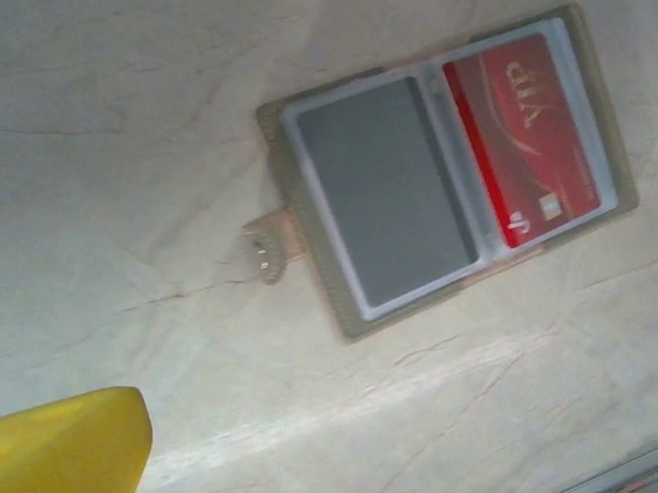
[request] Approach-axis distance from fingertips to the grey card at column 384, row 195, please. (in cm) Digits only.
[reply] 13.2
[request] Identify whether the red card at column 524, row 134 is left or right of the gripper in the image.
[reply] right
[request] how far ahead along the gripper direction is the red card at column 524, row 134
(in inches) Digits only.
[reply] 6.2
